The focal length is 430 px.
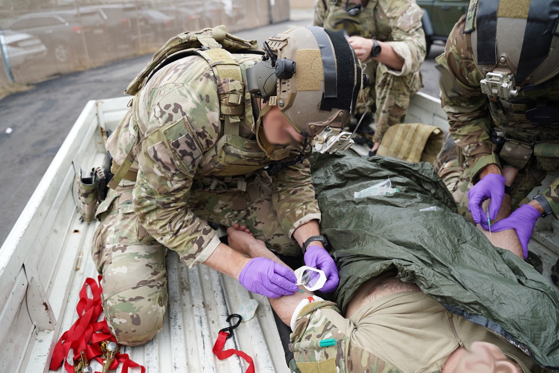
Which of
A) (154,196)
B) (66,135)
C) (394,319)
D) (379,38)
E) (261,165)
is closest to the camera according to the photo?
(394,319)

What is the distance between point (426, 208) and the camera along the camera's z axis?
2.14 meters

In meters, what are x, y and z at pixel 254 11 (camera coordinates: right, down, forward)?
(-0.90, -6.18, 15.20)

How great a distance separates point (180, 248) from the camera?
1979mm

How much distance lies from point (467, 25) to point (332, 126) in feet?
3.22

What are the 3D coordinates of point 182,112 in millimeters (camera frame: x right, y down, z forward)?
(-398, -303, 1768)

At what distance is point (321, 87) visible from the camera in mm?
1634

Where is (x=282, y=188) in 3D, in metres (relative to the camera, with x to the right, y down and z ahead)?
(0.01, 0.01, 2.42)

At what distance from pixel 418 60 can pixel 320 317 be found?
257 cm

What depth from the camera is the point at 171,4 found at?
11891mm

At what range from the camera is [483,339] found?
4.88 ft

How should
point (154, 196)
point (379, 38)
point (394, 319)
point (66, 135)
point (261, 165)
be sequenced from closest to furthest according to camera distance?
point (394, 319), point (154, 196), point (261, 165), point (379, 38), point (66, 135)

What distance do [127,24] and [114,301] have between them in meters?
10.3

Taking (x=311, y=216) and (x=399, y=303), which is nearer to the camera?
(x=399, y=303)

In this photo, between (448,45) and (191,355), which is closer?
(191,355)

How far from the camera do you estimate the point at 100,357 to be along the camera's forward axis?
193cm

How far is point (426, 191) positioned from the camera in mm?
2371

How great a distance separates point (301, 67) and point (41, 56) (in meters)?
8.99

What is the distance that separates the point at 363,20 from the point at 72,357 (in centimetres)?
332

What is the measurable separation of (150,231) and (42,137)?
195 inches

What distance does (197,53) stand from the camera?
2053mm

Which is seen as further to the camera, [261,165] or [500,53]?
[261,165]

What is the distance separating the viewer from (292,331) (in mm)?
1869
